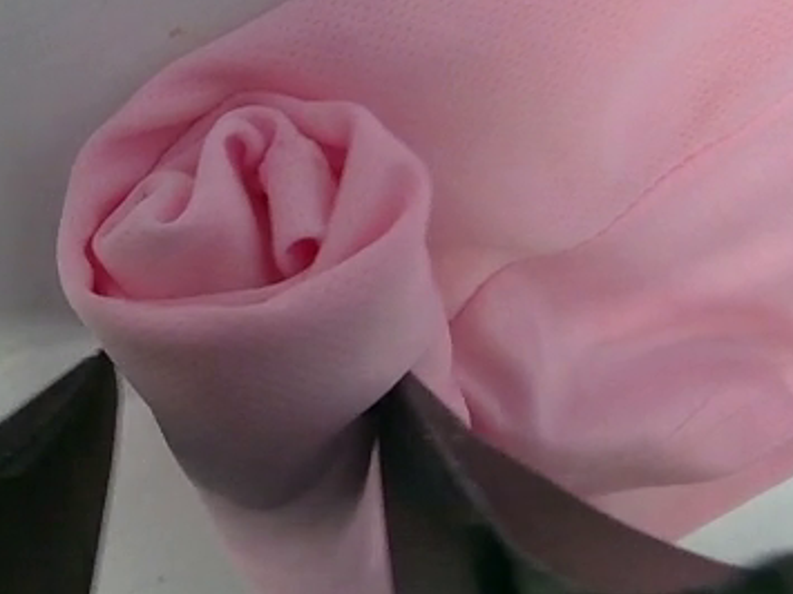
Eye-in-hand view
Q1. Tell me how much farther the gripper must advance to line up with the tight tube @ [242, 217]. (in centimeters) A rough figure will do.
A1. 1 cm

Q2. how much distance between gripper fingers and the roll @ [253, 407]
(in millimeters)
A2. 18 mm

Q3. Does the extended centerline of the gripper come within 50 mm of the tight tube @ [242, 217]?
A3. yes

